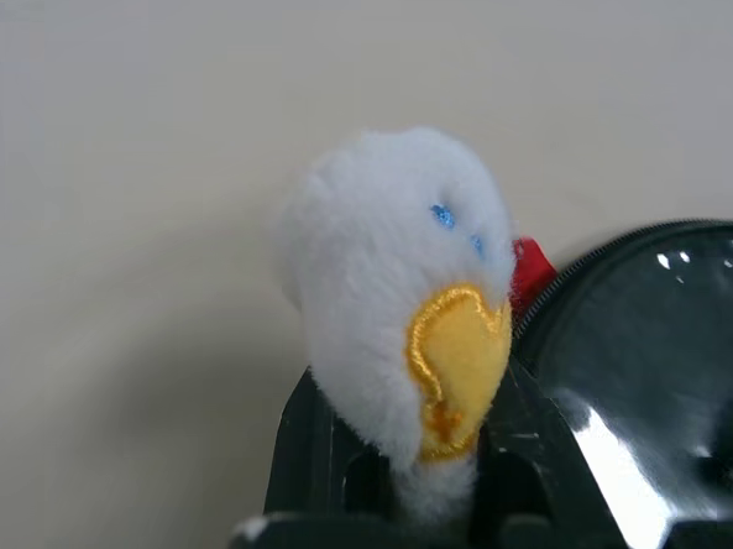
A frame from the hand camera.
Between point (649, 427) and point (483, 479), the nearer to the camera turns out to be point (483, 479).
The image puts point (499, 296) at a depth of 2.6 inches.
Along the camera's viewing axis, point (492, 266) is 2.7 inches out.
